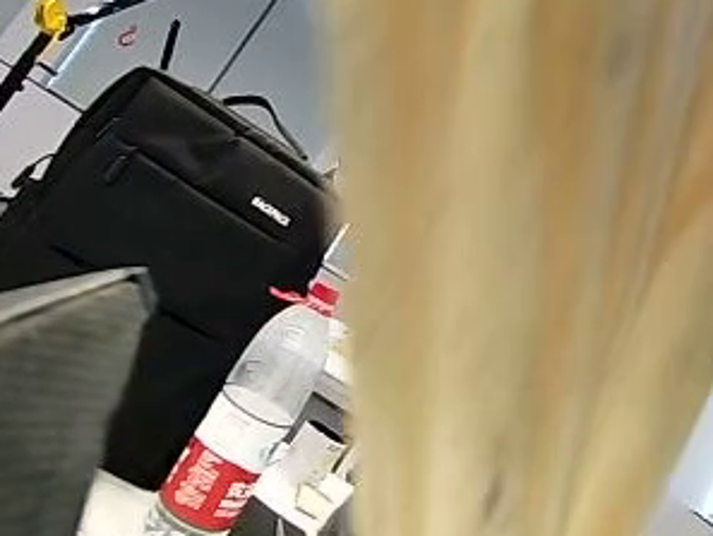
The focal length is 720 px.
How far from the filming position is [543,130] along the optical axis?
0.218 ft

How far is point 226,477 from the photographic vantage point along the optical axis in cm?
71.5

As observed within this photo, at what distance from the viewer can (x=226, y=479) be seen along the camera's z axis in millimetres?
715

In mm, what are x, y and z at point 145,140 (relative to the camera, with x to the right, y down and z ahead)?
(-234, -146, 906)

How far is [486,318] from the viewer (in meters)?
0.083

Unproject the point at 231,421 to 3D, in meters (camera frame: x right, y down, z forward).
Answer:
(-0.112, 0.144, 0.718)

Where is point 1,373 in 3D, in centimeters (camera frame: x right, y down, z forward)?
(-3.2, 1.0, 7.5)

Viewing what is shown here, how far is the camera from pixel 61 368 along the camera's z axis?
0.085 meters

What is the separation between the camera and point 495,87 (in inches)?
2.53

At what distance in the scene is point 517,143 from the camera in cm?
6.7

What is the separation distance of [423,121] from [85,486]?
5.7cm

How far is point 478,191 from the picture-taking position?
0.072 meters

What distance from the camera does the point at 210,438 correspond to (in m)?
0.722
